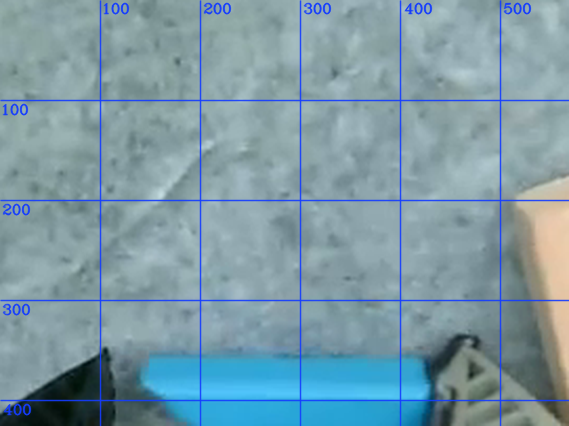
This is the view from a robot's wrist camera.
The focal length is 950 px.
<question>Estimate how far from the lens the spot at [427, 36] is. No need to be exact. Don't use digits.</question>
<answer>Eleven centimetres</answer>
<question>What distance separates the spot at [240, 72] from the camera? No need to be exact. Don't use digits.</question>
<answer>Eleven centimetres</answer>
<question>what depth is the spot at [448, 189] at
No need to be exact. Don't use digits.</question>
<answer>Eleven centimetres</answer>
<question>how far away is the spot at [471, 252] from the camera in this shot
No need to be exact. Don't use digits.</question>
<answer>Twelve centimetres</answer>
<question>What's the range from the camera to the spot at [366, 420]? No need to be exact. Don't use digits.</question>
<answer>Eleven centimetres</answer>
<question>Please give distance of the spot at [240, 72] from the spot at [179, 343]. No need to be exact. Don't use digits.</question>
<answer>Three centimetres</answer>
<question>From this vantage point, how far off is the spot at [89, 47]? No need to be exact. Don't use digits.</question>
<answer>Ten centimetres</answer>
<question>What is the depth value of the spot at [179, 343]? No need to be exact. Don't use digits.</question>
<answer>Twelve centimetres</answer>
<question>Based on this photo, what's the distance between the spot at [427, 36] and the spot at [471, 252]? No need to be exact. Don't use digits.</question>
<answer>Three centimetres</answer>
